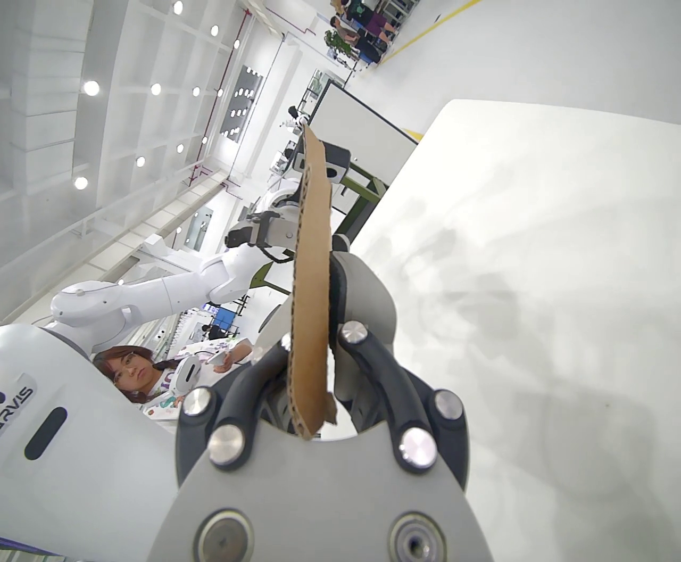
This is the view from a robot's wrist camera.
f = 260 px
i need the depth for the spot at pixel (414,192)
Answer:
507 mm
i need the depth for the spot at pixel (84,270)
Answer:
4551 mm
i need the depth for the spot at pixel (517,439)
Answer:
188 mm
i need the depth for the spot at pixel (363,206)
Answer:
1255 mm
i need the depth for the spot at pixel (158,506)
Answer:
363 mm
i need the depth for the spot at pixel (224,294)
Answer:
602 mm
